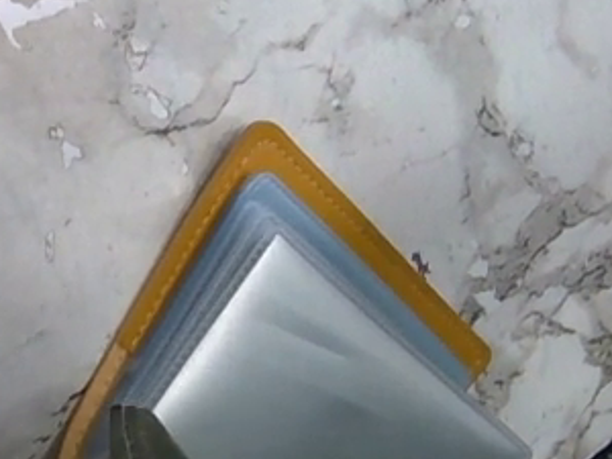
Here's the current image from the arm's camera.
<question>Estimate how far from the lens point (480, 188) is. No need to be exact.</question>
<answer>264 millimeters.</answer>
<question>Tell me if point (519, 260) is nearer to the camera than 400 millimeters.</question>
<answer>Yes.</answer>
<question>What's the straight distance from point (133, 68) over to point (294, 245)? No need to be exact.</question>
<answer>53 millimeters.</answer>
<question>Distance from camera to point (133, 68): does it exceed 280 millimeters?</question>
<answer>No.</answer>
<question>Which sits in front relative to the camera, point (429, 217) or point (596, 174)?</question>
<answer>Point (429, 217).</answer>
